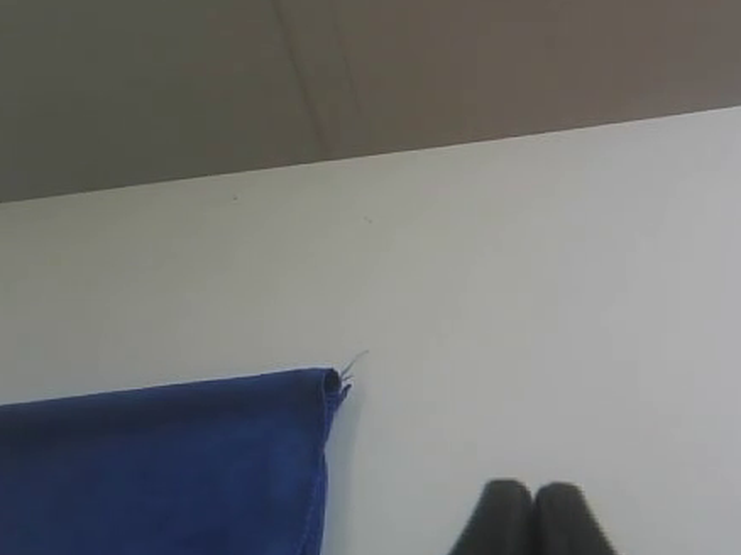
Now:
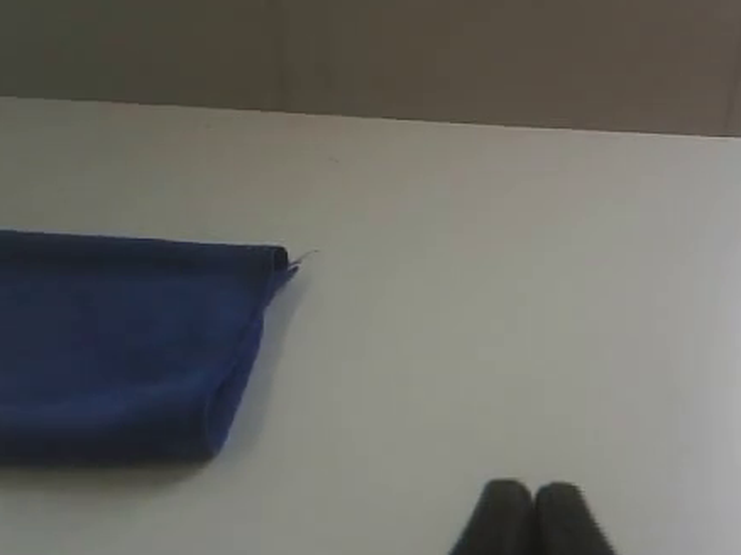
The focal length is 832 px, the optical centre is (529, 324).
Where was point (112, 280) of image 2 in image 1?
[169, 439]
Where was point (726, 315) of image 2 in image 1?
out of view
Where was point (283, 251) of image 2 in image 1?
[333, 372]
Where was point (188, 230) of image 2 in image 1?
[233, 349]
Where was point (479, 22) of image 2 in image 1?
[485, 10]
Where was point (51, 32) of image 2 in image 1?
[58, 117]
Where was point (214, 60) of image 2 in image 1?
[223, 109]
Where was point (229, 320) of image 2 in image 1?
[290, 473]
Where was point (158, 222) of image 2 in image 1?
[202, 344]
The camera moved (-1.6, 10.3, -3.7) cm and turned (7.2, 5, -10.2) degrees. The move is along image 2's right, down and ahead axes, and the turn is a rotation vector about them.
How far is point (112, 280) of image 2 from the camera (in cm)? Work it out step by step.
Match in image 1: (169, 439)
Lens distortion: small
Corrected for the turn = (169, 439) rotated by (-7.2, -5, 10.2) degrees = (45, 478)
Parallax in y = 478 - 280 = 198 px
Pixels from centre = 478 - 324 = 154 px
Depth = (focal length * move down - pixels from centre * move ahead) / parallax = (832 * 10.3 - 154 * (-3.7)) / 198 = (8569.6 - (-569.8)) / 198 = 9139.4 / 198 = 46.2 cm
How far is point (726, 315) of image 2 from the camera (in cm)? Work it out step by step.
Match in image 1: out of view, so can't triangulate
Estimated depth: about 48.7 cm
